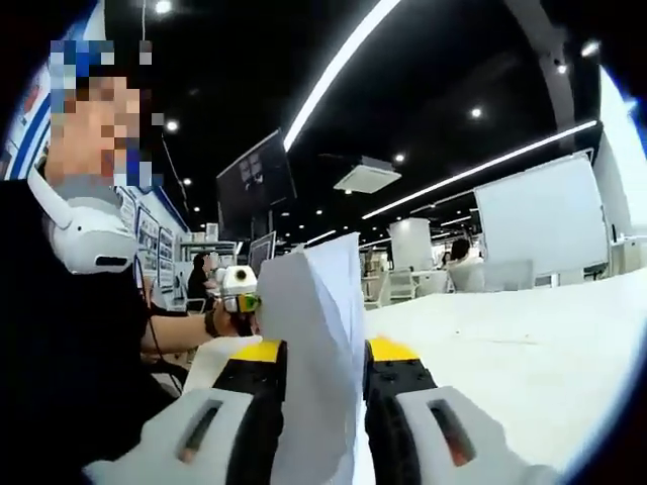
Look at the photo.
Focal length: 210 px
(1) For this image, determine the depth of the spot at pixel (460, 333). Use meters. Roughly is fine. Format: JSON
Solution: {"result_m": 0.42}
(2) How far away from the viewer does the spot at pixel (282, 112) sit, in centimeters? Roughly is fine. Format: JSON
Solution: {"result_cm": 231}
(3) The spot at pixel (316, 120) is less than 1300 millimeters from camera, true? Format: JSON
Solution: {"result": false}
